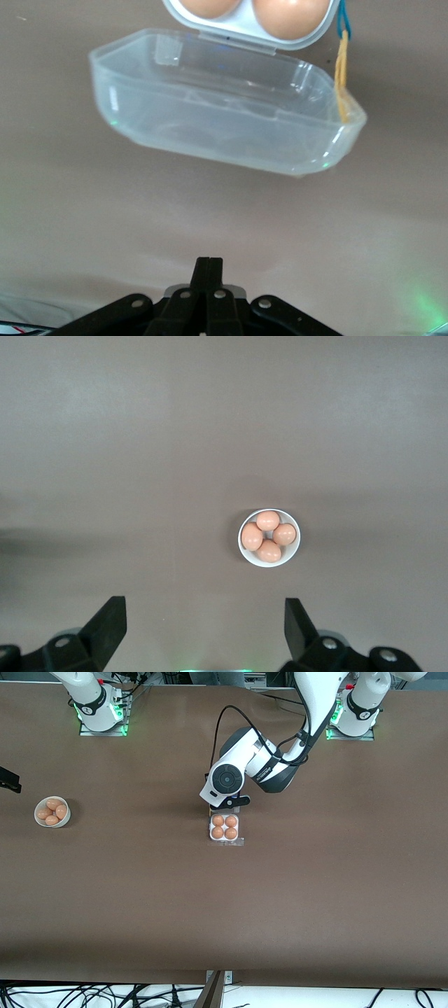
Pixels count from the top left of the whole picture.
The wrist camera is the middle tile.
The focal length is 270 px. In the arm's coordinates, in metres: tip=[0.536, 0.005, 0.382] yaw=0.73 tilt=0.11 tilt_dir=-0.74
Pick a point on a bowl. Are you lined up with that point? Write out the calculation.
Bowl: pixel (249, 555)
Where the gripper would land: (215, 491)
Gap right in the image ≈ 0.064 m
Gap up in the image ≈ -0.122 m
Image right, in the arm's axes = (cos(yaw), sin(yaw)) = (cos(0.73), sin(0.73)) = (0.745, 0.667)
Image up, in the arm's axes = (-sin(yaw), cos(yaw)) = (-0.667, 0.745)
Move = gap right × image right + gap up × image up = 0.064 × (0.745, 0.667) + (-0.122) × (-0.667, 0.745) = (0.129, -0.048) m
Target = tip + move = (0.536, 0.005) + (0.129, -0.048) = (0.665, -0.043) m
Distance to move = √(0.129² + (-0.048)²) = 0.138 m
Lined up (within 0.02 m)? 0.138 ≥ 0.02, so no
